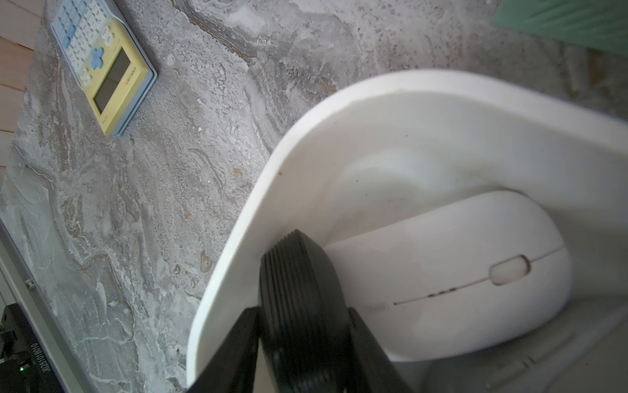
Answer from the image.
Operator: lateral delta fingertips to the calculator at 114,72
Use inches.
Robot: Left by 7.0 inches
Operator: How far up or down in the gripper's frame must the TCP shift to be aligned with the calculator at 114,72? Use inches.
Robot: Up by 3.6 inches
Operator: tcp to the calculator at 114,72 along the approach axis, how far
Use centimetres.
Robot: 16.8 centimetres
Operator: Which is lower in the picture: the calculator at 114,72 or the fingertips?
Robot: The fingertips
